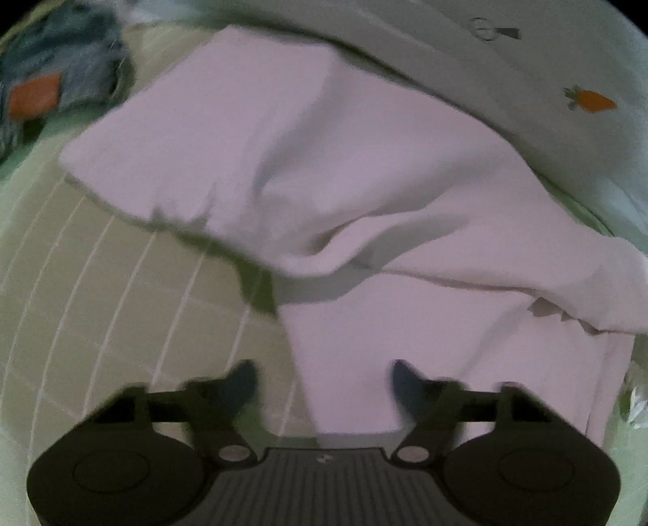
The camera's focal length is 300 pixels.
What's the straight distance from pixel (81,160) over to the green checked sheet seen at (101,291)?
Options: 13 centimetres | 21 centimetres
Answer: 13 centimetres
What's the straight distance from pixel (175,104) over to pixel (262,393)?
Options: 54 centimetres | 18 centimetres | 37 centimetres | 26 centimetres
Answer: 26 centimetres
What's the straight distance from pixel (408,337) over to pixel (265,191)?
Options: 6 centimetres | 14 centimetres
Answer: 14 centimetres
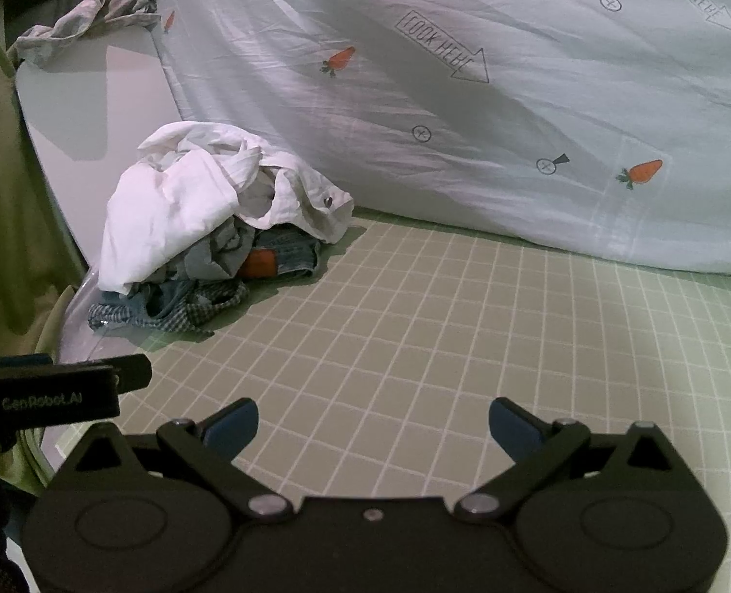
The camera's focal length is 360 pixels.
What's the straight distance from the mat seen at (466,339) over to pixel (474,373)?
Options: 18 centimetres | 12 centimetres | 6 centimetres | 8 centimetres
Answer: 6 centimetres
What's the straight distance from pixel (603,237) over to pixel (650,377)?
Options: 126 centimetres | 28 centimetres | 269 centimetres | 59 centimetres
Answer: 28 centimetres
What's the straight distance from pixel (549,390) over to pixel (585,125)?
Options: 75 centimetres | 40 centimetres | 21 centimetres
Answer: 40 centimetres
